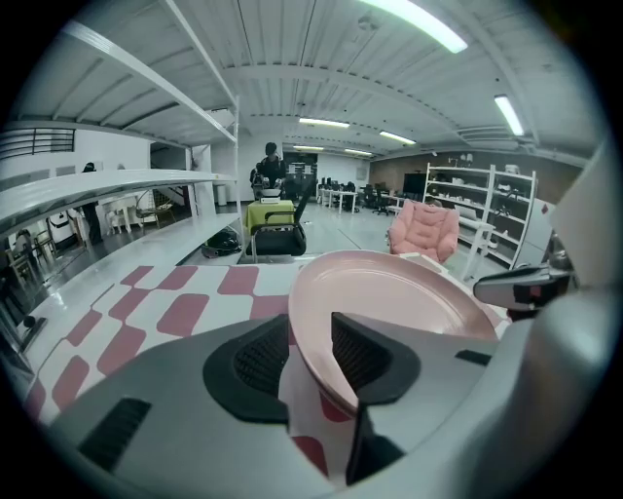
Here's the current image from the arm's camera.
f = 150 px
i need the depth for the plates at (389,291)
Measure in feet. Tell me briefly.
It's 0.6 ft away.

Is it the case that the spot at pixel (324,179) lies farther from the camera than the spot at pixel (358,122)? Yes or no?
yes

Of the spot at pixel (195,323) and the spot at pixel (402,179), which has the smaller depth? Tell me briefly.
The spot at pixel (195,323) sits closer.

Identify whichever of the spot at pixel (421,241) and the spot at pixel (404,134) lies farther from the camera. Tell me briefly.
The more distant is the spot at pixel (404,134).

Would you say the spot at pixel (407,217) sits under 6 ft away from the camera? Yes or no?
yes

